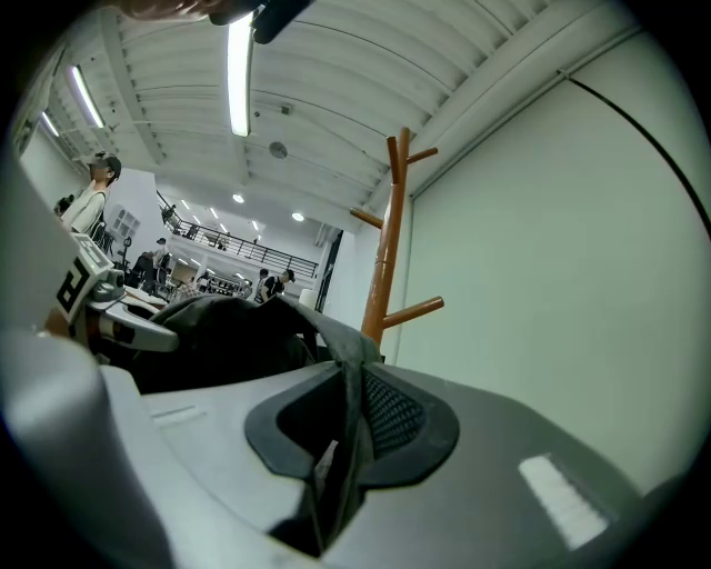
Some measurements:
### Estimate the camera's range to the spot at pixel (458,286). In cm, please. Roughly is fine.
It's 89 cm away.

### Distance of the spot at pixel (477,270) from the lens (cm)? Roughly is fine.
79 cm.

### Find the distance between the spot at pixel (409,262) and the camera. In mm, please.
Roughly 1409 mm.

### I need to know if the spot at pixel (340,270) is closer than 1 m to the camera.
no

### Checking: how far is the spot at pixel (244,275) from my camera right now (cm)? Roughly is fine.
Approximately 577 cm.

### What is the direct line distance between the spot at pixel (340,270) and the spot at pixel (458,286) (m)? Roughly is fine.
I'd say 2.26 m.

